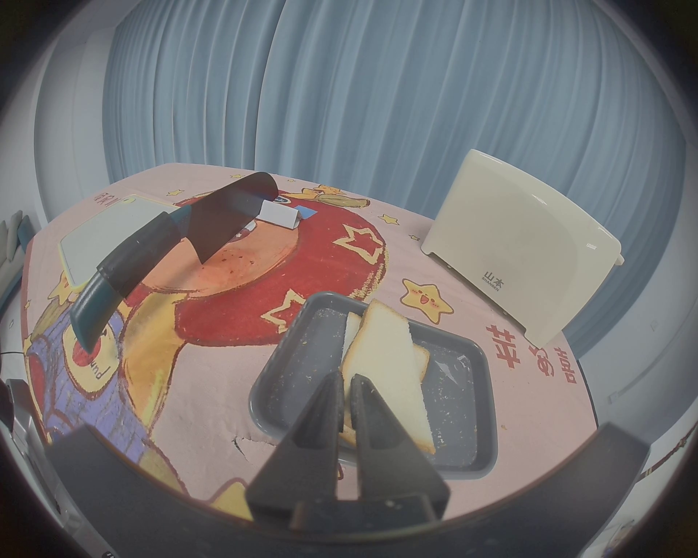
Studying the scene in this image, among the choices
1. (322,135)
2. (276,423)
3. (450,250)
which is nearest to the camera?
(276,423)

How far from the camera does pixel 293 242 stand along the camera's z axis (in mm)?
219

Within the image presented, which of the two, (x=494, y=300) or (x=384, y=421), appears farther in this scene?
(x=494, y=300)

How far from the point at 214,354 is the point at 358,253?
182 mm

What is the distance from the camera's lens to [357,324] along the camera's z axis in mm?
138

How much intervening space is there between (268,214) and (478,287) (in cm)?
29.5

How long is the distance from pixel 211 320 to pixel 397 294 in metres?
0.17

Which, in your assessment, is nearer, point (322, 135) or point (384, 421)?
point (384, 421)

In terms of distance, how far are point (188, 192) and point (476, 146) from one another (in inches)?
39.90

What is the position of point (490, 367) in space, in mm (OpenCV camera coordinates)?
(131, 82, 140)

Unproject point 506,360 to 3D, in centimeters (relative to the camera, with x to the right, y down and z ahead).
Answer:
(16.2, 8.3, 14.8)

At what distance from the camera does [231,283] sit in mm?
152

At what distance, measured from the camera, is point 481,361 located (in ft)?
0.43

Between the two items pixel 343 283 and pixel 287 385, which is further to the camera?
pixel 343 283

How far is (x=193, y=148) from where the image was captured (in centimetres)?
90.5

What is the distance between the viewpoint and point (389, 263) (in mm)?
229

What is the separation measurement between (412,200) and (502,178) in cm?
74.9

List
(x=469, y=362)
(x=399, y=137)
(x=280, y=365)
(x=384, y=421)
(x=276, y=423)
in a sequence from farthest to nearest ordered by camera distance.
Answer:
(x=399, y=137) > (x=469, y=362) > (x=280, y=365) > (x=276, y=423) > (x=384, y=421)

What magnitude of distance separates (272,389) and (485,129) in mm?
1049

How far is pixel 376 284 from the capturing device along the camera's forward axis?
0.20 metres

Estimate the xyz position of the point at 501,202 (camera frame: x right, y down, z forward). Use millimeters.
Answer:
(170, -86, 167)

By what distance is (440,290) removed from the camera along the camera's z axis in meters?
0.21

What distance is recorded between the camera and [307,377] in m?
0.11
